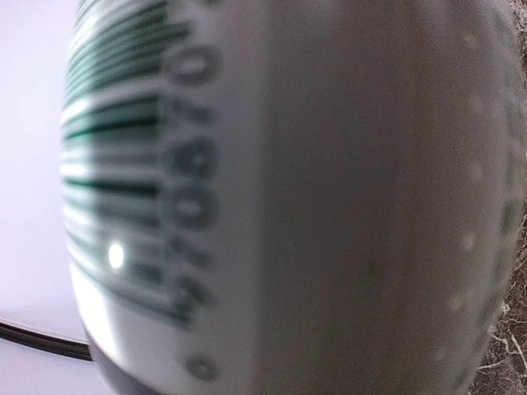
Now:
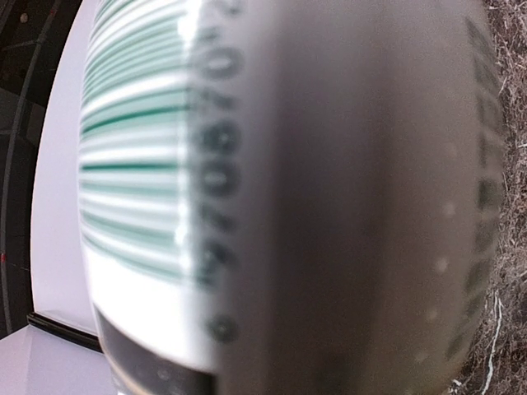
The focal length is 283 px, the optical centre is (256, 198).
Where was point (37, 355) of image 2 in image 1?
out of view
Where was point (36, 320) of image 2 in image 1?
out of view
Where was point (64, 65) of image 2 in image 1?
out of view
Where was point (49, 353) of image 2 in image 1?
out of view
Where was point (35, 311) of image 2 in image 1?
out of view
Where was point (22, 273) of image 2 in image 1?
out of view
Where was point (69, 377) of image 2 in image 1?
out of view
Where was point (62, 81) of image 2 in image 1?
out of view
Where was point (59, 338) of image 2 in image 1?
out of view
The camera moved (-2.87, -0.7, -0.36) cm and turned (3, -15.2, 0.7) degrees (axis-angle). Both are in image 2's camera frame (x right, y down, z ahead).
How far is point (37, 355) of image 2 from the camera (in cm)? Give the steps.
Same point in image 1: out of view, so can't triangulate
Depth by eye ≈ 45.5 cm
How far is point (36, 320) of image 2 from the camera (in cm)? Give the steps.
Same point in image 1: out of view, so can't triangulate
Depth by eye ≈ 56.6 cm
